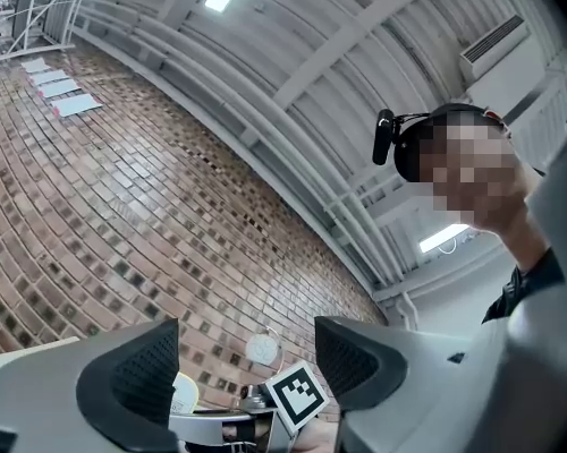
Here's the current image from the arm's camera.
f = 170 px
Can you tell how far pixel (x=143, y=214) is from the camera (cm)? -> 59.3 cm
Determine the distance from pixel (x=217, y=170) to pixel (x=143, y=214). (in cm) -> 66.1 cm
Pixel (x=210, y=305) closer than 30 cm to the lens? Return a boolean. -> false
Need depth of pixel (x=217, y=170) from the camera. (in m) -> 1.133 m
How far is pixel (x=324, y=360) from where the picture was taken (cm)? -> 7.7 cm
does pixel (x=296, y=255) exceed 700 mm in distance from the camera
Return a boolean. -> true
